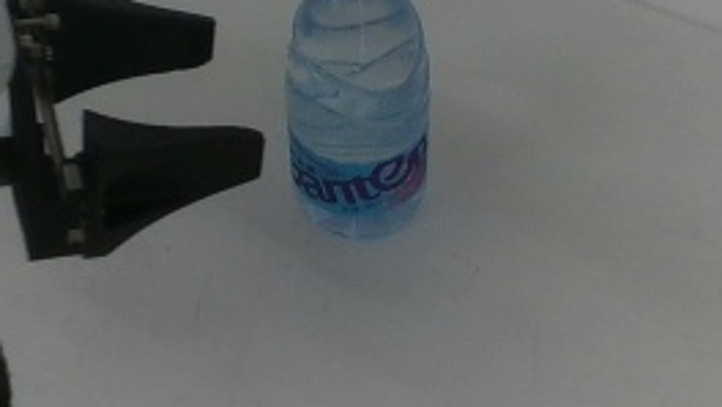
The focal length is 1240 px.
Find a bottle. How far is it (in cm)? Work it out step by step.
Pixel: (359, 77)
Edge pixels: (285, 72), (428, 72)
Size in the image = 428 - 285 = 143 px
Physical size ~ 6.1 cm
Depth = focal length * physical size / size in the image = 1240 * 6.1 / 143 = 52.9 cm
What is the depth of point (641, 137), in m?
0.64
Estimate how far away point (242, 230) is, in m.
0.60
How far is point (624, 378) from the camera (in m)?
0.54
